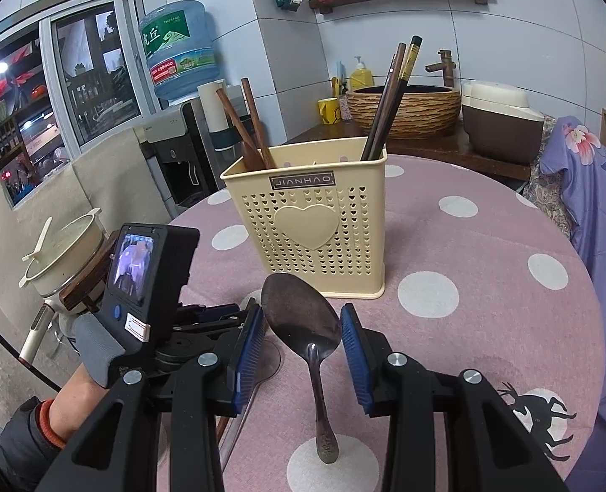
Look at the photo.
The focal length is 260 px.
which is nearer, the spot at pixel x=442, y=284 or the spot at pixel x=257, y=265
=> The closer one is the spot at pixel x=442, y=284.
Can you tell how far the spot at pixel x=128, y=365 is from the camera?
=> I'd say 11.3 centimetres.
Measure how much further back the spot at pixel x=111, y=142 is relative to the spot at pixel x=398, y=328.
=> 52.5 centimetres.
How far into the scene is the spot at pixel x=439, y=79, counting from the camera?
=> I'd estimate 77.1 centimetres.
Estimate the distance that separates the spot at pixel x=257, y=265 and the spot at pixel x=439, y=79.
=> Roughly 101.1 centimetres in a straight line.
